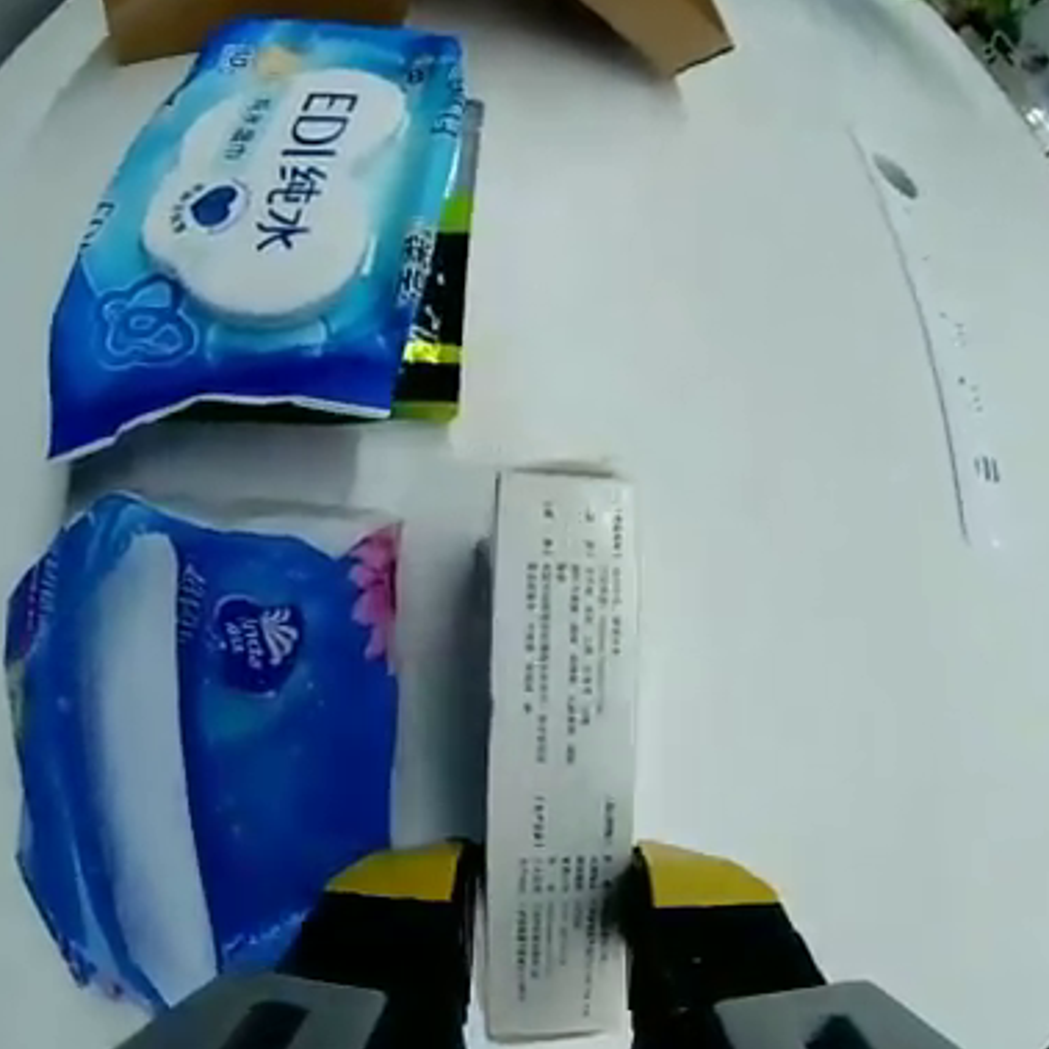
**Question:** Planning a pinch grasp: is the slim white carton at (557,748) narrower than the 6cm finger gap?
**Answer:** Yes

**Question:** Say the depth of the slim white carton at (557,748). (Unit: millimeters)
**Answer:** 104mm

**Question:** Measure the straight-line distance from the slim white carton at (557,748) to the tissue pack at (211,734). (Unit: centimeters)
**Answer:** 6.3cm

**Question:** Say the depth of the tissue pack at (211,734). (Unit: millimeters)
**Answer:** 87mm

